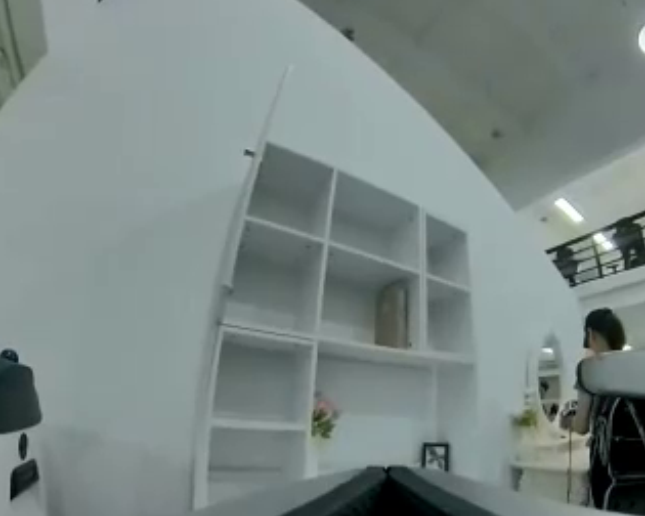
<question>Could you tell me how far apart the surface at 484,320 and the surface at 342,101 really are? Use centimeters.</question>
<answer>150.0 centimeters</answer>
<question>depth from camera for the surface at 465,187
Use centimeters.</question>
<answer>198.9 centimeters</answer>
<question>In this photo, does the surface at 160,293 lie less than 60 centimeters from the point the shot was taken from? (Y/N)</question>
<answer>N</answer>
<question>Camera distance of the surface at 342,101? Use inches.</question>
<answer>68.5 inches</answer>
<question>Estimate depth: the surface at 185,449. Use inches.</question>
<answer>32.6 inches</answer>
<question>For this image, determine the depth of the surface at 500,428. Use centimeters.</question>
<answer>133.8 centimeters</answer>
